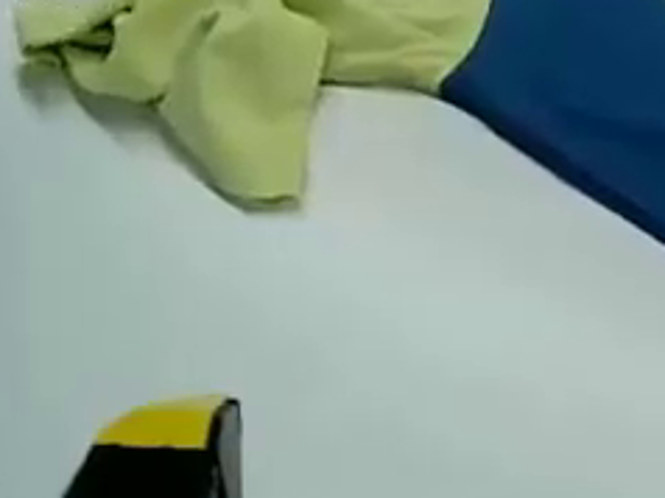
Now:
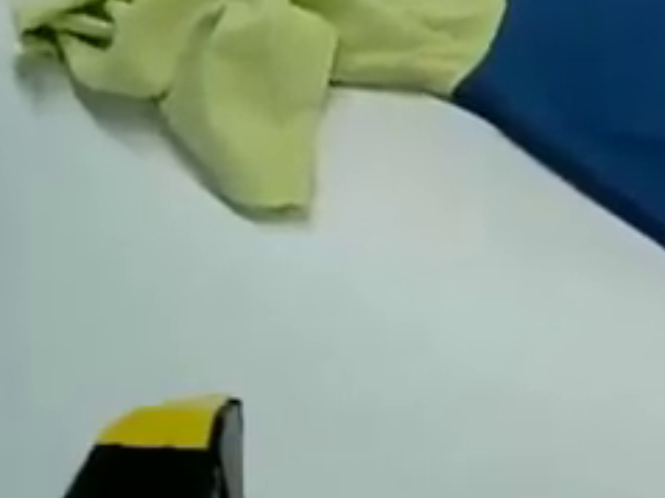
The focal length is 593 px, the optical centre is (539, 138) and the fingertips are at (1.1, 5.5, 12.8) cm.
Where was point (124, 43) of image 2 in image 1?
[123, 48]
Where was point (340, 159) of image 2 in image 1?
[331, 154]
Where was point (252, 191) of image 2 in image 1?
[246, 183]
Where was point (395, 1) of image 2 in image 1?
[383, 4]
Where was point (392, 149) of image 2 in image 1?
[381, 144]
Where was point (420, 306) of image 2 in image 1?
[407, 290]
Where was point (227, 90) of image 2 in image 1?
[222, 88]
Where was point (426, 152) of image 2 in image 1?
[414, 146]
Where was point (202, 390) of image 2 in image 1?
[200, 389]
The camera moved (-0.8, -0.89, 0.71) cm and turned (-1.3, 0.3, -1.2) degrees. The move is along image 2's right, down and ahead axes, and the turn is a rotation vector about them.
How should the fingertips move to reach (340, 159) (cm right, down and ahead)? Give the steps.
Match in image 1: (331, 154)
Lens distortion: small
Without the rotation = (331, 154) rotated by (1.3, -0.3, 1.2) degrees = (327, 136)
Disparity in y = 136 - 159 = -23 px
Pixels from centre = 136 - 138 = -2 px
Depth = (focal length · move down - pixels from centre · move ahead) / disparity = (593 · (-0.89) - (-2) · 0.71) / (-23) = (-527.77 - (-1.42)) / (-23) = -526.35 / (-23) = 22.9 cm
Right of the camera ≈ -8.0 cm
Down from the camera ≈ 0.8 cm
Offset = (right, down, depth) - fingertips = (-8.0, 0.8, 22.9) - (1.1, 5.5, 12.8) = (-9.1, -4.7, 10.1) cm
Between the fingers? no
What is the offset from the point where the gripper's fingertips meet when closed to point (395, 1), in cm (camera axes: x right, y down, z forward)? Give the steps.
Match in image 1: (383, 4)
Lens distortion: small
Without the rotation = (383, 4) rotated by (1.3, -0.3, 1.2) degrees = (382, -14)
Disparity in y = -14 - 1 = -15 px
Pixels from centre = -14 - 138 = -152 px
Depth = (focal length · move down - pixels from centre · move ahead) / disparity = (593 · (-0.89) - (-152) · 0.71) / (-15) = (-527.77 - (-107.92)) / (-15) = -419.85 / (-15) = 28.0 cm
Right of the camera ≈ -7.1 cm
Down from the camera ≈ -6.8 cm
Offset = (right, down, depth) - fingertips = (-7.1, -6.8, 28.0) - (1.1, 5.5, 12.8) = (-8.2, -12.3, 15.2) cm
Between the fingers? no
